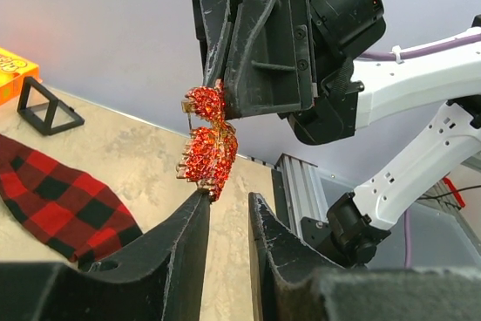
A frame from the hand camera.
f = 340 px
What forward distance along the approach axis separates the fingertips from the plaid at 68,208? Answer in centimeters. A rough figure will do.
The plaid at 68,208: 16 cm.
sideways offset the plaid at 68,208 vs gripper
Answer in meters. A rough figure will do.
Roughly 0.23 m to the left.
